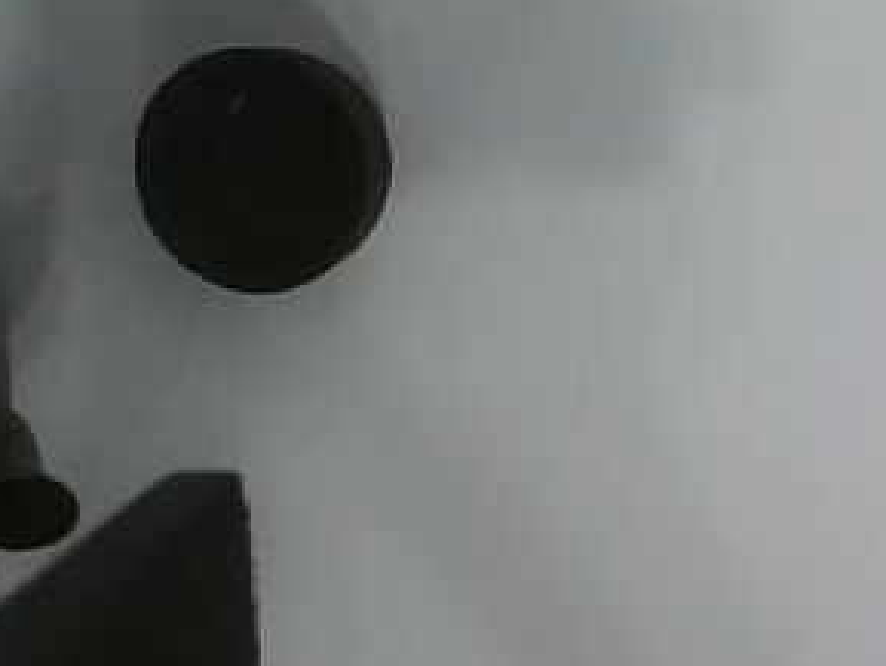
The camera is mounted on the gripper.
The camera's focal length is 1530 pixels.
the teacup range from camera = 31.3 cm
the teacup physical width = 5.0 cm
